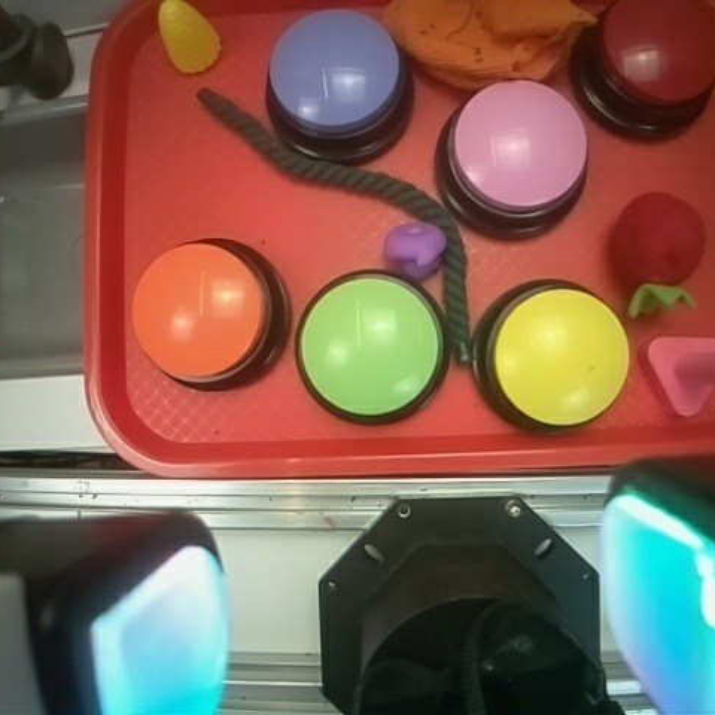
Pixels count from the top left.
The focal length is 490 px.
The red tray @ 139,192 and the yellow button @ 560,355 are 265 millimeters apart.
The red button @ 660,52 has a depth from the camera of 253 millimeters.
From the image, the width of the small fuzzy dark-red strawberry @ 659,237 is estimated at 48 millimeters.
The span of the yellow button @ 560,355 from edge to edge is 71 millimeters.
